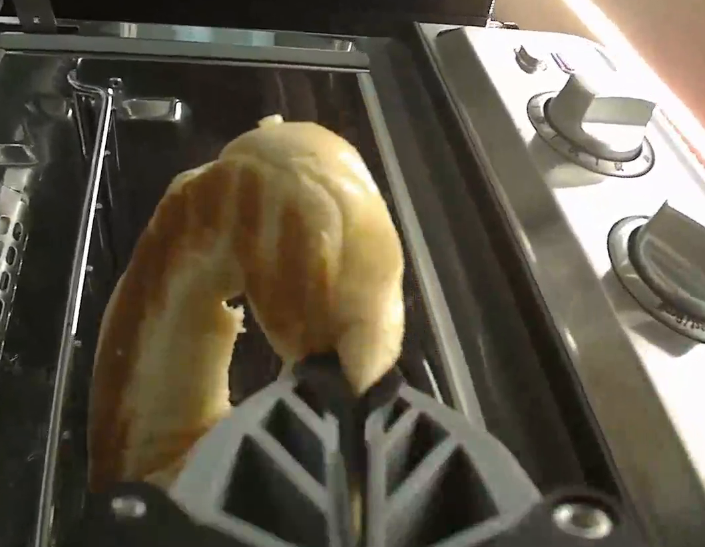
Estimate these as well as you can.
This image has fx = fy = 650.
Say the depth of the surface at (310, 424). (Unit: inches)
I'd say 3.9 inches.
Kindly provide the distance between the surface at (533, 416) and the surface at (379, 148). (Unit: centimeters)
Approximately 11.7 centimeters.
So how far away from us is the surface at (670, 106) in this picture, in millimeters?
Roughly 667 millimeters.
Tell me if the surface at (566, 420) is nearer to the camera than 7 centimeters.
nope
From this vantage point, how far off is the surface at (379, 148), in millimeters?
I'd estimate 244 millimeters.
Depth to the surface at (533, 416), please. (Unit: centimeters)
That's 17.2 centimeters.
